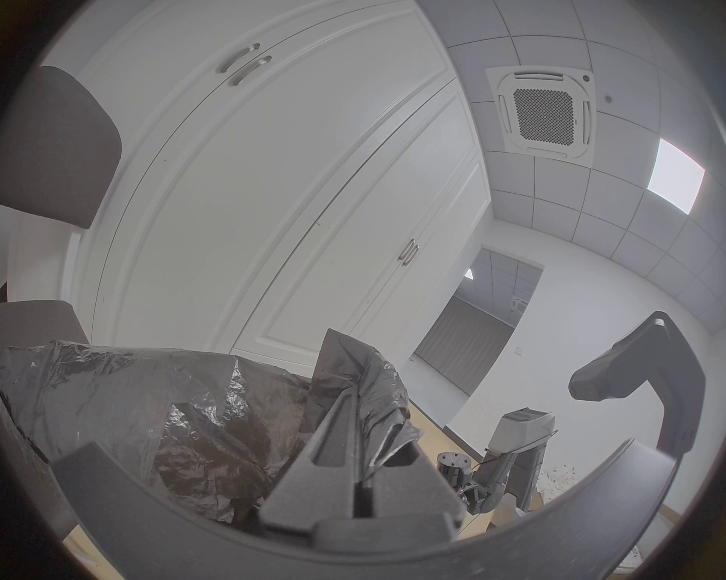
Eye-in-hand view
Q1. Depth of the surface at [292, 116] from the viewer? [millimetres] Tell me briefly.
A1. In camera coordinates, the surface at [292, 116] has a depth of 346 millimetres.

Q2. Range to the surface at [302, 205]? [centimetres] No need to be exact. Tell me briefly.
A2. The distance from the camera to the surface at [302, 205] is 47 centimetres.

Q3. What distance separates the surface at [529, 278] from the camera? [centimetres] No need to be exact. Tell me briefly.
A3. In camera coordinates, the surface at [529, 278] has a depth of 296 centimetres.

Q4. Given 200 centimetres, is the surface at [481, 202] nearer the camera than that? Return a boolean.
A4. true

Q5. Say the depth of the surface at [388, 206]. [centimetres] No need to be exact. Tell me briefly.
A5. The surface at [388, 206] appears at a camera distance of 63 centimetres.

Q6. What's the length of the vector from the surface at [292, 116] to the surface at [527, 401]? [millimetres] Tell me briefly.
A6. distance from the surface at [292, 116] to the surface at [527, 401] is roughly 2724 millimetres

